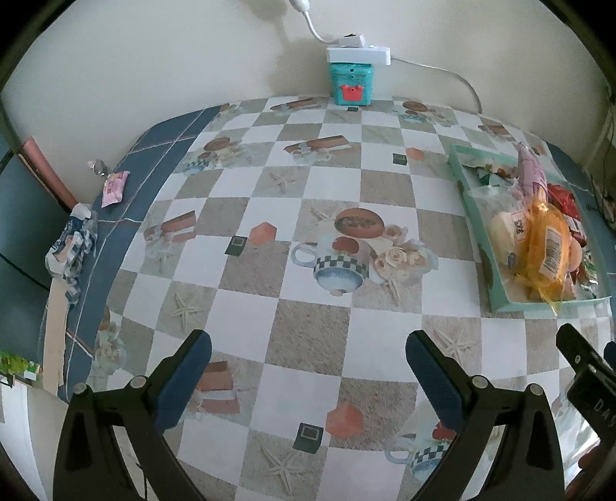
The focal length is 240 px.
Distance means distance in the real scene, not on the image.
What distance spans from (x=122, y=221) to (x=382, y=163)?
0.423 m

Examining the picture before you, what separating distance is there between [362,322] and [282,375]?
82mm

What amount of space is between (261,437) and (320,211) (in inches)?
9.18

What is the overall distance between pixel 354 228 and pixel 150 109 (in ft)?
2.232

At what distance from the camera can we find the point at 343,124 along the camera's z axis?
34.3 cm

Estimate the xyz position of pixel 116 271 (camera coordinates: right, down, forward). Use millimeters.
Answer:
(-275, 10, 259)

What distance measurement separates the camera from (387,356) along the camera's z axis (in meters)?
0.180

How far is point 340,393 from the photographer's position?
0.559 feet

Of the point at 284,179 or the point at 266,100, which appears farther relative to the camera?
the point at 266,100

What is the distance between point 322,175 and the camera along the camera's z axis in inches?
11.27

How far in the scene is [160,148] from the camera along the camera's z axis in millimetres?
409

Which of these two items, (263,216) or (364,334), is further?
(263,216)

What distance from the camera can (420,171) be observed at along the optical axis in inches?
10.77

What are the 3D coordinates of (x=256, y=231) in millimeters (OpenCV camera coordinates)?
(-56, -37, 256)

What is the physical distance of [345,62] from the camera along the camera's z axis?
31.1cm

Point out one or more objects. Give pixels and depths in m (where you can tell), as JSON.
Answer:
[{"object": "teal box", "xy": [351, 83], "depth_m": 0.330}, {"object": "pink snack packet", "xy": [114, 188], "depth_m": 0.324}, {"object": "crumpled blue-and-white wrapper", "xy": [71, 247]}]

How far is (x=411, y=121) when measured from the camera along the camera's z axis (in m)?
0.336

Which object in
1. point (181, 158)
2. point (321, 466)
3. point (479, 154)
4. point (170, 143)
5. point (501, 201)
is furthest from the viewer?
point (170, 143)
